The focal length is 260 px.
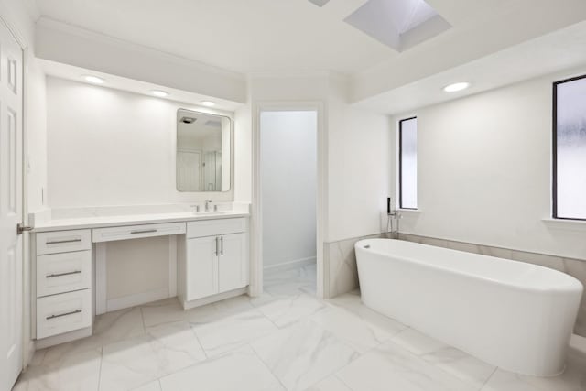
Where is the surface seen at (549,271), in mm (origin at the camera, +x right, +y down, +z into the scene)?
(1929, 571, 1957)

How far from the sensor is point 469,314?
187 cm

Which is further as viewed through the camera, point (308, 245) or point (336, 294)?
point (308, 245)

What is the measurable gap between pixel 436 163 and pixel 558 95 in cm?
109

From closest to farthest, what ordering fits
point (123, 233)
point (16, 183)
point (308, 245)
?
point (16, 183) < point (123, 233) < point (308, 245)

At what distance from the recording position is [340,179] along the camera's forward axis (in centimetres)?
291

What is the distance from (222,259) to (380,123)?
2.49m

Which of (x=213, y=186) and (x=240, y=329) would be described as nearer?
(x=240, y=329)

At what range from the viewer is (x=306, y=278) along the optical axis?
11.4ft

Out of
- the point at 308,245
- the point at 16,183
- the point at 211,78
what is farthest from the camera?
the point at 308,245

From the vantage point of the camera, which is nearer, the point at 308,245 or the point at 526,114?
the point at 526,114

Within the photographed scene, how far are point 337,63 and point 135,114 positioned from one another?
6.92ft

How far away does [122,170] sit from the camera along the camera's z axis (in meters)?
2.59

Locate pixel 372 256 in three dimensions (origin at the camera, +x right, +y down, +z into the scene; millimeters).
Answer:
(763, 591, 2512)

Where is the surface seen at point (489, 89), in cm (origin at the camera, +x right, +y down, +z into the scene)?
(188, -102, 249)

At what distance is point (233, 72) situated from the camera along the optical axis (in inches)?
111

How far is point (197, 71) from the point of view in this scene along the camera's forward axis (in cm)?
263

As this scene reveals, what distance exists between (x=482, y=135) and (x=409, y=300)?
1764 mm

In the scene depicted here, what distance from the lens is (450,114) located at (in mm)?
2820

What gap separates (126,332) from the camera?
2152 millimetres

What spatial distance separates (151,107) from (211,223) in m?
1.38

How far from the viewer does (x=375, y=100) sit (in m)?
2.80

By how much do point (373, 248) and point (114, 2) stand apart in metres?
3.09
